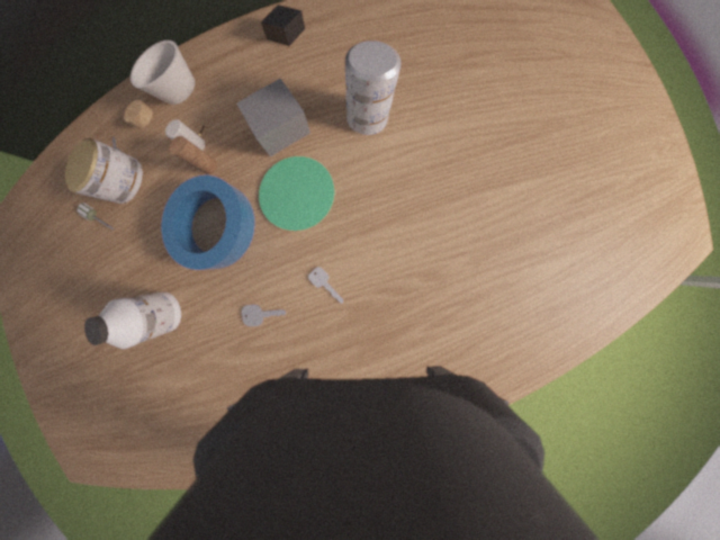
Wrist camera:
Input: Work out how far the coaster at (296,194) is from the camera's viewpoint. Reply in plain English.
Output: The coaster at (296,194) sits about 361mm away.
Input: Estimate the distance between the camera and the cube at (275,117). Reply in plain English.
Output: It's about 301mm away.
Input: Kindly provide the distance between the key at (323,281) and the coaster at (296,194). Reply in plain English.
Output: Straight line: 115mm.
